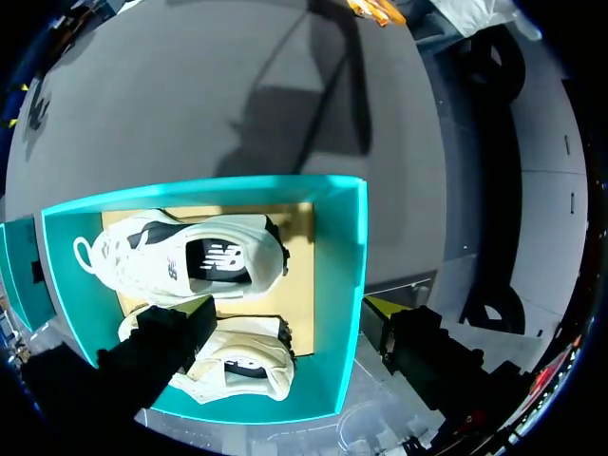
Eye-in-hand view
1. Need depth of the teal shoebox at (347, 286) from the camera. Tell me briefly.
In camera coordinates, the teal shoebox at (347, 286) has a depth of 17 cm.
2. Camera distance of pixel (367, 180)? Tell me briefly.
Measured from the camera, pixel (367, 180) is 29 cm away.
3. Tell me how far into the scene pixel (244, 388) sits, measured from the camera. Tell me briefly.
Along the camera's viewing axis, pixel (244, 388) is 20 cm out.
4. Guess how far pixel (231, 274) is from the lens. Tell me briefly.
The estimated depth of pixel (231, 274) from the camera is 22 cm.
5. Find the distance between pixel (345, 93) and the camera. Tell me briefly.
In this image, the depth of pixel (345, 93) is roughly 26 cm.
